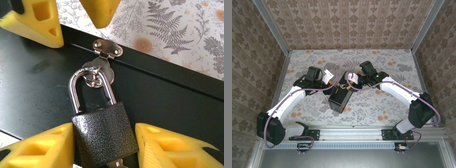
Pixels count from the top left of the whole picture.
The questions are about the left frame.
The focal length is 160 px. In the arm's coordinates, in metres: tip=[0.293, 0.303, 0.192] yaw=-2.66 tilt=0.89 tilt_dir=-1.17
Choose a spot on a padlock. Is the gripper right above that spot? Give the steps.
Padlock: at (104, 135)
Going straight down, the gripper lands at: (105, 131)
Offset right in the image ≈ -0.003 m
Offset up in the image ≈ -0.003 m
Image right, in the arm's axes = (cos(yaw), sin(yaw)) = (cos(-2.66), sin(-2.66)) = (-0.886, -0.463)
Image up, in the arm's axes = (-sin(yaw), cos(yaw)) = (0.463, -0.886)
Move = offset right × image right + offset up × image up = -0.003 × (-0.886, -0.463) + (-0.003) × (0.463, -0.886) = (0.001, 0.004) m
Target = tip + move = (0.293, 0.303) + (0.001, 0.004) = (0.294, 0.307) m
Length of the move = √(0.001² + 0.004²) = 0.004 m
Lined up (within 0.02 m)? 0.004 < 0.02, so yes
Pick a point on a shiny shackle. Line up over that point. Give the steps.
Shiny shackle: at (73, 89)
Going straight down, the gripper lands at: (105, 131)
Offset right in the image ≈ -0.020 m
Offset up in the image ≈ 0.024 m
Image right, in the arm's axes = (cos(yaw), sin(yaw)) = (cos(-2.66), sin(-2.66)) = (-0.886, -0.463)
Image up, in the arm's axes = (-sin(yaw), cos(yaw)) = (0.463, -0.886)
Move = offset right × image right + offset up × image up = -0.020 × (-0.886, -0.463) + 0.024 × (0.463, -0.886) = (0.029, -0.012) m
Target = tip + move = (0.293, 0.303) + (0.029, -0.012) = (0.322, 0.291) m
Length of the move = √(0.029² + (-0.012)²) = 0.031 m
Already lined up (within 0.02 m)? 0.031 ≥ 0.02, so no
